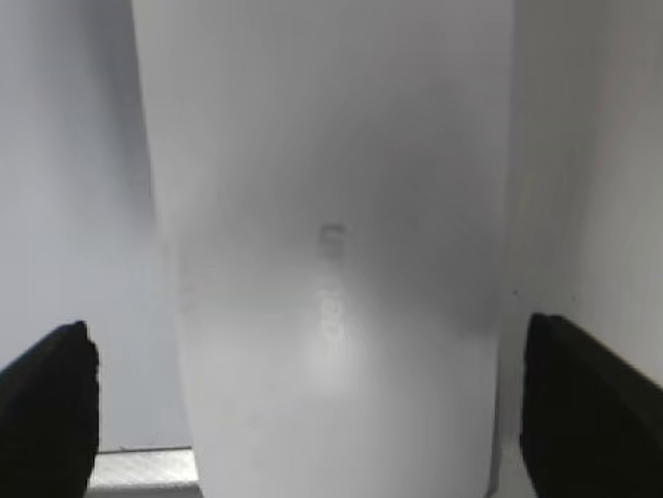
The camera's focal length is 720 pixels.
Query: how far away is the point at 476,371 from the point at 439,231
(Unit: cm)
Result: approximately 3.2 cm
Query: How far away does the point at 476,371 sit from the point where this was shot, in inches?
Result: approximately 5.9 in
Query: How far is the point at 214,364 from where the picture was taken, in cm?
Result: approximately 15.1 cm
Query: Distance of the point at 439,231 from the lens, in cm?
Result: approximately 14.0 cm
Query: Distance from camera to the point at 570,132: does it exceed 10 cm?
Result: yep
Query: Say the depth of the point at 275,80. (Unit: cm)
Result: approximately 13.0 cm
